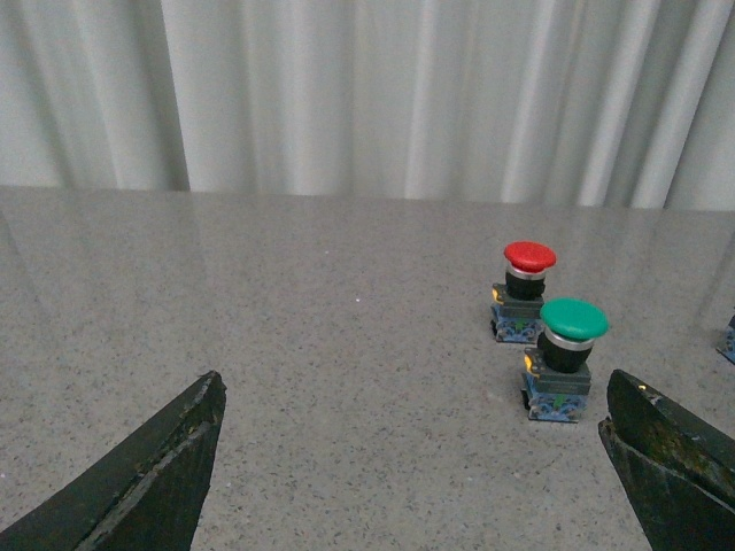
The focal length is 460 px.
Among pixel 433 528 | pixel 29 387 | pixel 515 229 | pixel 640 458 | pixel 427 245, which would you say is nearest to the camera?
pixel 640 458

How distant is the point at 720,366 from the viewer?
35.4 centimetres

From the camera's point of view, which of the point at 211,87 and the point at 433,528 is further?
the point at 211,87

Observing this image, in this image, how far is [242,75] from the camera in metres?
0.625

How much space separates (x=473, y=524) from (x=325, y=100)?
54.9 centimetres

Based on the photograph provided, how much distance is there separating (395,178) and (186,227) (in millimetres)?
298

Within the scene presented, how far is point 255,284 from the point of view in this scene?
0.449 m

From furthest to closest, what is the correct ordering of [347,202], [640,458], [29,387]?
1. [347,202]
2. [29,387]
3. [640,458]

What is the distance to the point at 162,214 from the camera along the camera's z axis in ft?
1.999

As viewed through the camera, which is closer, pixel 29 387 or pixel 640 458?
pixel 640 458

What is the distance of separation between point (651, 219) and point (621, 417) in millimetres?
660

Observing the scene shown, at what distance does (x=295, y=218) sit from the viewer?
610mm

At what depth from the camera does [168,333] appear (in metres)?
0.375

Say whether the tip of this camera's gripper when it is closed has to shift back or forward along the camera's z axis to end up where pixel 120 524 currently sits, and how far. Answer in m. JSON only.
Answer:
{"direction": "back", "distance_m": 0.039}

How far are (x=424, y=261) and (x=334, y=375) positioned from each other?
20.9 cm

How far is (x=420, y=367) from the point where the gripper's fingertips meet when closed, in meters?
0.247

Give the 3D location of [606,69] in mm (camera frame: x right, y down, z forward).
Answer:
(313, -278, 592)

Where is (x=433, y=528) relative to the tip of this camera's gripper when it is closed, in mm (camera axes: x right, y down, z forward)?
(25, 104, 130)

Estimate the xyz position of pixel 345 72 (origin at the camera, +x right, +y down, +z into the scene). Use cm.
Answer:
(-3.0, -28.3, 61.7)

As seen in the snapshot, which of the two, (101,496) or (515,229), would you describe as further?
(515,229)

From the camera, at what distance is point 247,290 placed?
437 millimetres

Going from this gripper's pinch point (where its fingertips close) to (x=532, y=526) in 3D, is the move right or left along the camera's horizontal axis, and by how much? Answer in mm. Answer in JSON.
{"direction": "right", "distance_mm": 76}

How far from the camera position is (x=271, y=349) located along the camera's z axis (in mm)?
359

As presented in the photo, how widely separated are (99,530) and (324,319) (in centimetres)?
33.8

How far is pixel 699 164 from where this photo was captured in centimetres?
64.3

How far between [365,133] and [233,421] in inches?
19.01

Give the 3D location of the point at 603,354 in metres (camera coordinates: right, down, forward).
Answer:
(0.189, 0.057, 0.364)
